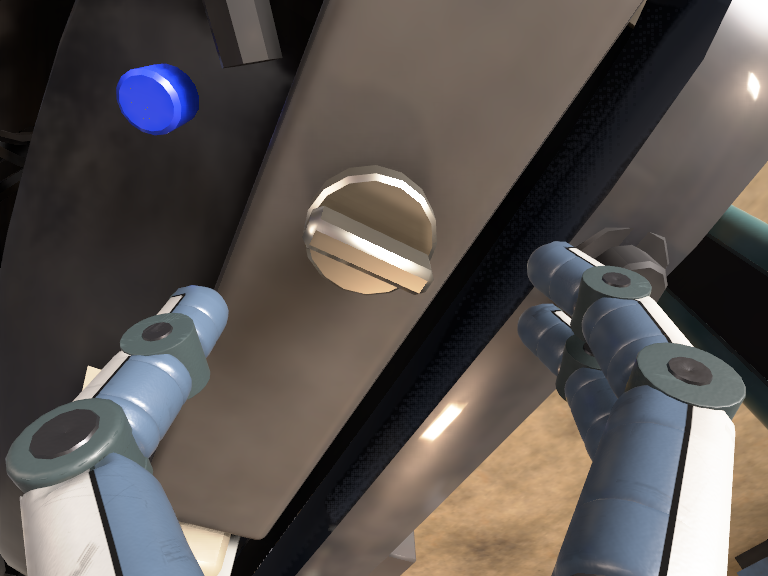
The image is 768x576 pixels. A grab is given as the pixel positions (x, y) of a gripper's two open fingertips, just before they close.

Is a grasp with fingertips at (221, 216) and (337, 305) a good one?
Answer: No

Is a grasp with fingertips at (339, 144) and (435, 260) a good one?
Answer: Yes

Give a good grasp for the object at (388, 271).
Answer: [[275, 173], [460, 259]]

